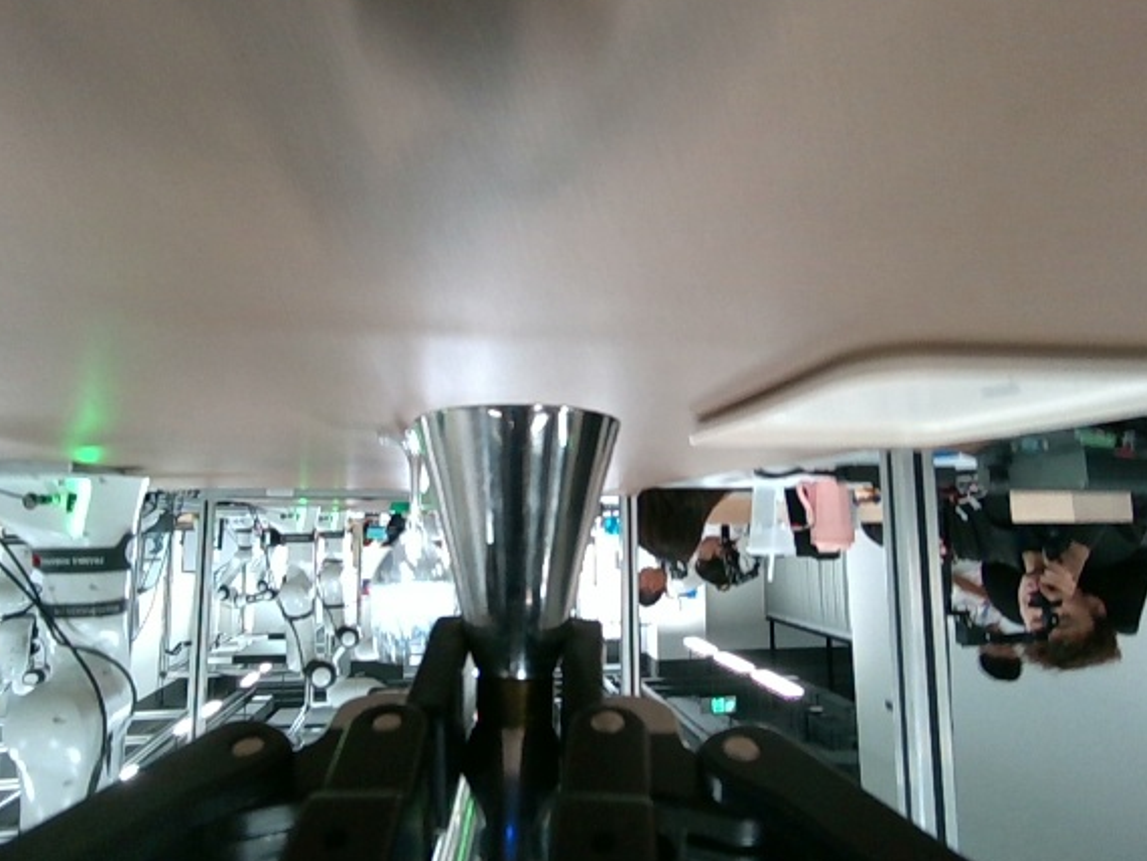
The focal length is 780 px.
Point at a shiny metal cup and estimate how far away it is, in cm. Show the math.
Pixel: (515, 470)
Opposite edges: (516, 406), (516, 678)
Size in the image = 678 − 406 = 272 px
Real size ≈ 5.0 cm
Depth = focal length × real size / size in the image = 780 × 5.0 / 272 = 14.3 cm
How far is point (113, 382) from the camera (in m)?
0.43
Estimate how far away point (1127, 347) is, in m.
0.36
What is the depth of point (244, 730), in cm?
11.2
